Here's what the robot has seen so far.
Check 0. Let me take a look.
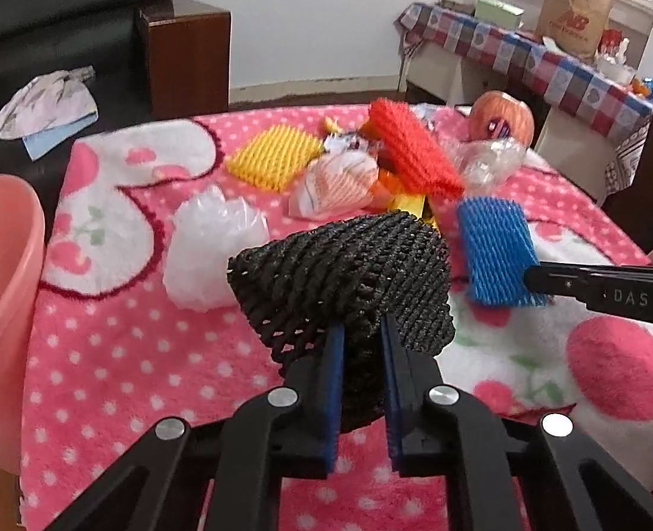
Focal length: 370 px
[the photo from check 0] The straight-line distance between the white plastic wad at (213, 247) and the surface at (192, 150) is 17.7 centimeters.
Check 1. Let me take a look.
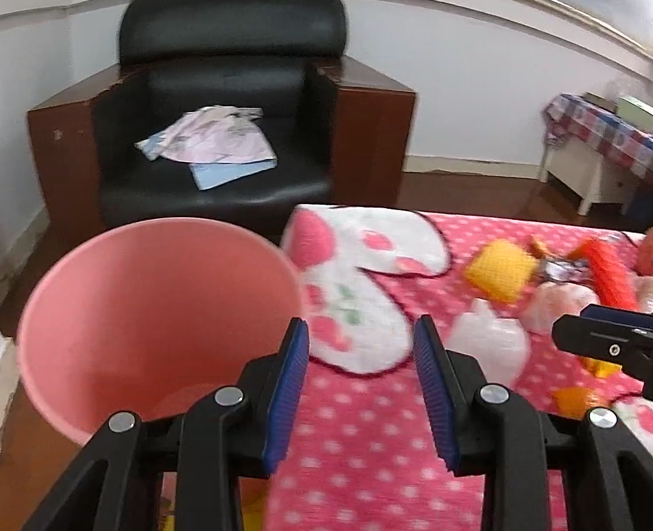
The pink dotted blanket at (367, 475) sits 18.9 centimeters from the camera.
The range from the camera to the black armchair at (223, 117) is 90.8 centimeters.
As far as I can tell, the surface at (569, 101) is 144.3 centimeters from the camera.
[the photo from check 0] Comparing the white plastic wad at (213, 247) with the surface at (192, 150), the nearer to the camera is the white plastic wad at (213, 247).
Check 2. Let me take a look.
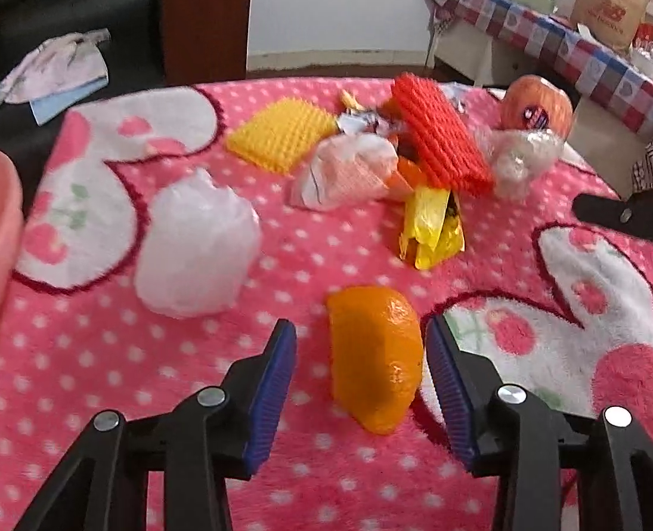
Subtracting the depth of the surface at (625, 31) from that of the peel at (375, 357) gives -78.9 centimeters.
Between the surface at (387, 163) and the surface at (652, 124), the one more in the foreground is the surface at (387, 163).
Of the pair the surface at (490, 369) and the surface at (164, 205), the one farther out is the surface at (164, 205).
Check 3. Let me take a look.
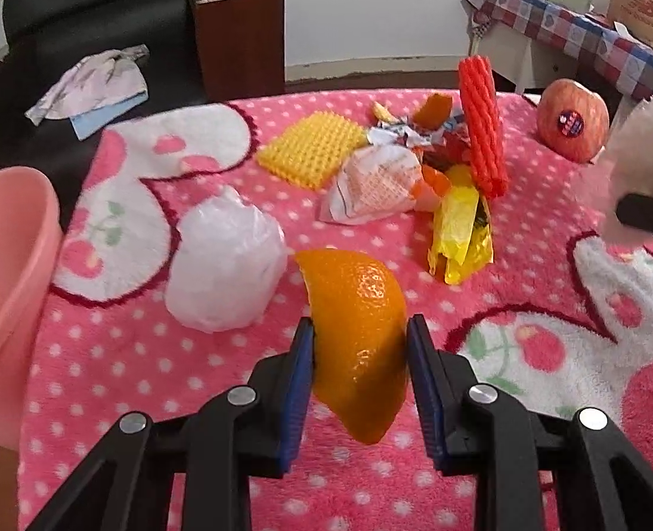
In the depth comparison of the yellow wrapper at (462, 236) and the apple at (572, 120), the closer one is the yellow wrapper.
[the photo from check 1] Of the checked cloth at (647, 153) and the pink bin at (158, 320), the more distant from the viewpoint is the checked cloth.
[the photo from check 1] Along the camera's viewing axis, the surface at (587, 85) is 147.4 centimeters out.
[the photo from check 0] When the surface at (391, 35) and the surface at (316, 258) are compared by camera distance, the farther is the surface at (391, 35).
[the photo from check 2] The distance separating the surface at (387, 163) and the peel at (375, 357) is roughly 10.6 centimeters.
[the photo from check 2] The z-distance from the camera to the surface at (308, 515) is 12.3 centimeters.
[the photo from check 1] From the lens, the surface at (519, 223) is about 40.3 centimeters away.
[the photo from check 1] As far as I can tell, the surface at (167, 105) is 102.5 centimeters from the camera.
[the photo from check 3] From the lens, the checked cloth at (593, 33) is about 89.4 centimeters away.
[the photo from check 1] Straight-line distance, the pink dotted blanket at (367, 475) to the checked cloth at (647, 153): 166.2 centimeters.
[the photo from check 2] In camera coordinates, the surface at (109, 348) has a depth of 15.7 centimeters.
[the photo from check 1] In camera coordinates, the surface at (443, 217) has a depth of 40.1 centimeters.
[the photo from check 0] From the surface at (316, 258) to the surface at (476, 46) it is 166.6 centimeters.
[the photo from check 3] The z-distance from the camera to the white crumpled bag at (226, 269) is 15.9 centimeters.
